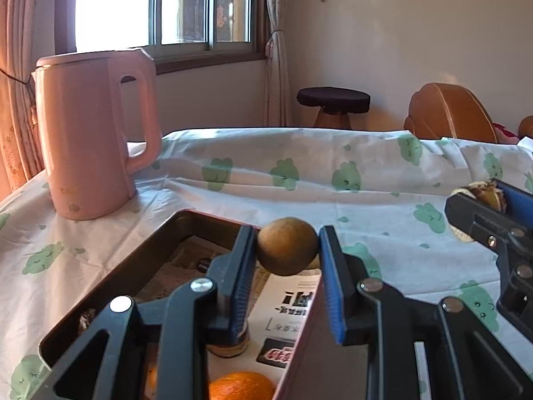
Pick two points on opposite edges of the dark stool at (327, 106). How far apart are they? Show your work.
Real size ~ 51.0 cm
Endpoints: (304, 105), (368, 110)
Apparent size = sqrt((368 - 304)**2 + (110 - 105)**2) = 64 px
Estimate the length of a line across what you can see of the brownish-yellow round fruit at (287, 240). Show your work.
Real size ~ 2.5 cm
Endpoints: (287, 217), (287, 275)
Apparent size = 275 - 217 = 58 px
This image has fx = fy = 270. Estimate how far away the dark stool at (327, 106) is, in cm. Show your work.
Depth = focal length * real size / apparent size = 270 * 51.0 / 64 = 215.2 cm
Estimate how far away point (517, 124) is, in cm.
190.1
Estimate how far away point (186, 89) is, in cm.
143.5
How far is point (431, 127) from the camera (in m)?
1.437
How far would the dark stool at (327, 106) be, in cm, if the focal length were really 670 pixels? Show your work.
Depth = focal length * real size / apparent size = 670 * 51.0 / 64 = 533.9 cm
